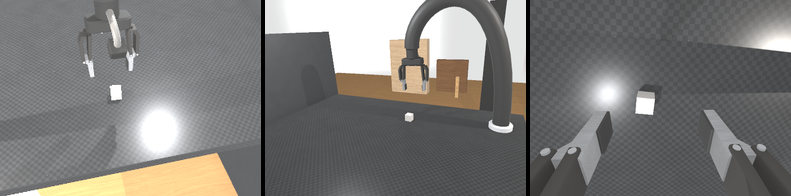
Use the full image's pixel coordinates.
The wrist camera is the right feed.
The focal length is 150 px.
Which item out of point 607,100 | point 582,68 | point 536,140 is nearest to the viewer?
point 582,68

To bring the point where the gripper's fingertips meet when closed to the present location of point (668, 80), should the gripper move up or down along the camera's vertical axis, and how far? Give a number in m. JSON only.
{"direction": "up", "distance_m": 0.054}

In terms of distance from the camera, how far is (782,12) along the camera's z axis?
9.12 inches

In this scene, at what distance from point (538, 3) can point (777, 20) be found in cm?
36.4

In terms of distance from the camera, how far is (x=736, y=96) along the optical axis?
28.7 cm

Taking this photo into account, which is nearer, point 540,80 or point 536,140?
point 540,80

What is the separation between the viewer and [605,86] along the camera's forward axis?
0.860ft

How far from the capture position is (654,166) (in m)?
0.349

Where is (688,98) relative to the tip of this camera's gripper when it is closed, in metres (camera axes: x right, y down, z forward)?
(0.058, -0.020, 0.147)

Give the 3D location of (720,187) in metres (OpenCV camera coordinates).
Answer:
(0.162, 0.243, 0.396)

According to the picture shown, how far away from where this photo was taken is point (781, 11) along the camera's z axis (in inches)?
9.08

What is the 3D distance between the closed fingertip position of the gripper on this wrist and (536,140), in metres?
0.306

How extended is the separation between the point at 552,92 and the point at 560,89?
17mm

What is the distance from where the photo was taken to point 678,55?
248 millimetres

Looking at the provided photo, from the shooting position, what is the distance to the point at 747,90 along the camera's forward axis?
283mm

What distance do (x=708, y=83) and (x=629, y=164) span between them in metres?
0.254

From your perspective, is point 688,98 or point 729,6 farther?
point 688,98

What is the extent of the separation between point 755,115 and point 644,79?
0.802 feet

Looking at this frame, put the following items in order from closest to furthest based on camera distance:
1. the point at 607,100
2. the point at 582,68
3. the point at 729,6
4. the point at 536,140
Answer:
1. the point at 729,6
2. the point at 582,68
3. the point at 607,100
4. the point at 536,140

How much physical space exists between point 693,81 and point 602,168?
0.932ft

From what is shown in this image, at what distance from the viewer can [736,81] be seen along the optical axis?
0.899 feet

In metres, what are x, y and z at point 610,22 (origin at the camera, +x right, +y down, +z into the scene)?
(-0.076, -0.115, 0.222)

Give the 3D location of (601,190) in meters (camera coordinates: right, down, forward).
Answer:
(-0.150, 0.237, 0.372)

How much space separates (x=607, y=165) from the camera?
0.338 meters

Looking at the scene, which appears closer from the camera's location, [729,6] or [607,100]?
[729,6]

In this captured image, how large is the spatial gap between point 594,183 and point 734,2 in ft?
1.543

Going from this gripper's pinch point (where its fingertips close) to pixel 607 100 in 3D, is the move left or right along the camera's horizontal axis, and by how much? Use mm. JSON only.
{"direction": "left", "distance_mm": 95}
